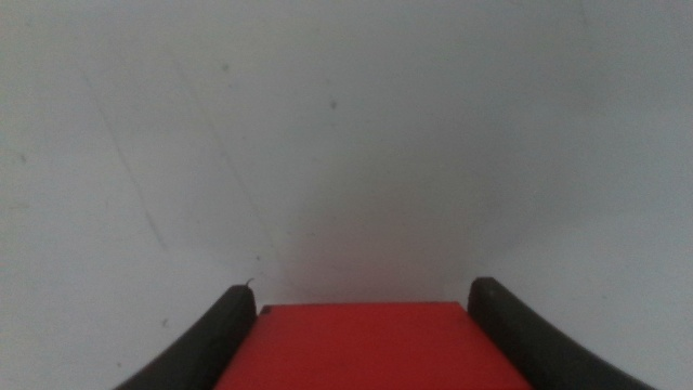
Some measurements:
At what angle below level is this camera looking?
85°
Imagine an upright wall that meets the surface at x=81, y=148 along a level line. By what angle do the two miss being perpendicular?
0°
